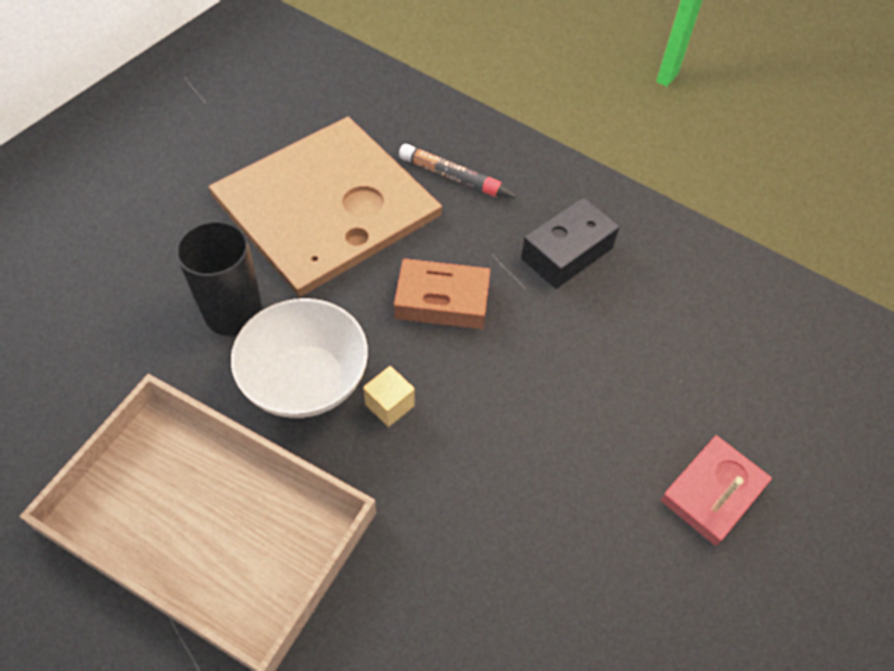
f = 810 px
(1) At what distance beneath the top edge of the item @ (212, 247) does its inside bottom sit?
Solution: 8.3 cm.
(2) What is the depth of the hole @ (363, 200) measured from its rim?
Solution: 0.7 cm.
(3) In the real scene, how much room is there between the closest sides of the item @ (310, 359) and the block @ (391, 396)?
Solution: 0.5 cm.
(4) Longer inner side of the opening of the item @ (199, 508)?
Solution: 19.7 cm.
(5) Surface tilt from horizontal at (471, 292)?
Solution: 0 deg.
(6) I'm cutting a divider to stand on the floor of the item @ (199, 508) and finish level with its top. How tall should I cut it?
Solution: 2.1 cm.
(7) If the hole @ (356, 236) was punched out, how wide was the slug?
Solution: 2.2 cm.
